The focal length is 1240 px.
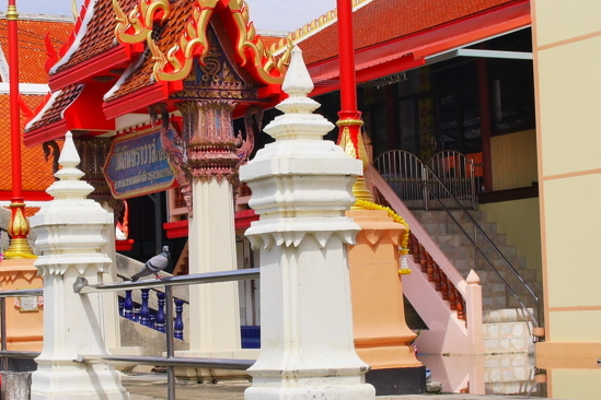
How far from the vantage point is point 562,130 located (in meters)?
17.4

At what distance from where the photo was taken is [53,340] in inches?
331

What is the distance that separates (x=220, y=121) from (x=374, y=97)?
13.2m

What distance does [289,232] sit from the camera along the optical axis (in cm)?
586

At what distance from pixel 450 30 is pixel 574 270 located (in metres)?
4.16

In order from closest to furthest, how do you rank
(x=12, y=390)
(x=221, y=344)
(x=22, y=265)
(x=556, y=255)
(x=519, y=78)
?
(x=12, y=390)
(x=221, y=344)
(x=22, y=265)
(x=556, y=255)
(x=519, y=78)

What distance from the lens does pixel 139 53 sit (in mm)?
13048

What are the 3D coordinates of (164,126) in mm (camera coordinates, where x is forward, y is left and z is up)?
(12517, 1369, 745)

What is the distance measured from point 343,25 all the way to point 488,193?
13.0 meters

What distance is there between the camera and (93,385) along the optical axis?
835 centimetres

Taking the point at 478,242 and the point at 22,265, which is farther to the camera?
the point at 478,242

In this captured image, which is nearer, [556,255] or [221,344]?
[221,344]

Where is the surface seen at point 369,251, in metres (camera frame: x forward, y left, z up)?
(10.31, -0.57, -0.43)

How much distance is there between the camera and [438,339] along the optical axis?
20.8 m

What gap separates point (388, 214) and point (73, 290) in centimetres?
322

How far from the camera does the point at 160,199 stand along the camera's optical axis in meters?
24.5

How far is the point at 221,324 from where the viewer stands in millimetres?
12267

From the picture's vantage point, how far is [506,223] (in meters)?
22.3

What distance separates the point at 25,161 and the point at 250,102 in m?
16.3

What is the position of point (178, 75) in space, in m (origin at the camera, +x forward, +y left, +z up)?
(12.05, 1.18, 1.20)

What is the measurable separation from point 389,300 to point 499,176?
1249cm

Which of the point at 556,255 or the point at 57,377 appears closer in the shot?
the point at 57,377

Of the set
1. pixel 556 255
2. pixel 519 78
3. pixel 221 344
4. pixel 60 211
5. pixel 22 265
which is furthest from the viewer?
pixel 519 78
